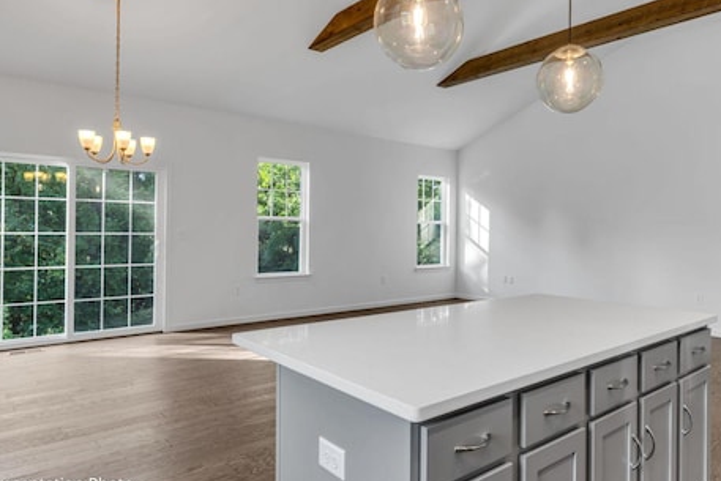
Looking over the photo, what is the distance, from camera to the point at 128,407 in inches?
146

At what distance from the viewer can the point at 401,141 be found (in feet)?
25.8

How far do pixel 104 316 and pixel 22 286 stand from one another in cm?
80

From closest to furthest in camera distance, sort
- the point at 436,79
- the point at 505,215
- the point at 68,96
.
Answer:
the point at 68,96 < the point at 436,79 < the point at 505,215

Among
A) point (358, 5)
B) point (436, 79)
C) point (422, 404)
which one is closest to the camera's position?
point (422, 404)

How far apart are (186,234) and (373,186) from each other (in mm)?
2724

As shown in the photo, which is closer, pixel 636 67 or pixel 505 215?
pixel 636 67

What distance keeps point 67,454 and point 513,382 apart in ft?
8.92

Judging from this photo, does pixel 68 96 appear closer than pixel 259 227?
Yes

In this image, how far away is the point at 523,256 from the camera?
25.1 ft

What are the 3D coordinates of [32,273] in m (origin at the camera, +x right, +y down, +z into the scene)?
(-3.19, 0.32, 5.46)

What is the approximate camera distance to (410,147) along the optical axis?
801cm

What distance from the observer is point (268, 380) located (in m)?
4.23

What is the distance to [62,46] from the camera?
479 cm

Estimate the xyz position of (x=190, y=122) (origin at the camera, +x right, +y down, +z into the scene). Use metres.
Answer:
(-1.93, -1.37, 6.12)

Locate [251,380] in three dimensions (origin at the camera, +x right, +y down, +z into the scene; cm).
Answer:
(-84, 111, 425)

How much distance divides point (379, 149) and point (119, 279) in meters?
3.83

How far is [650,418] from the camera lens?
1829mm

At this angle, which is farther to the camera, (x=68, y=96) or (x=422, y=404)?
(x=68, y=96)

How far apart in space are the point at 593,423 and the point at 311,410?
0.89 metres

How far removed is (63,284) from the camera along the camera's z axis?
5.62 m

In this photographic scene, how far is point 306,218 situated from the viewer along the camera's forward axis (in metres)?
7.07

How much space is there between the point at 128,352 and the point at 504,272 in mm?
5262
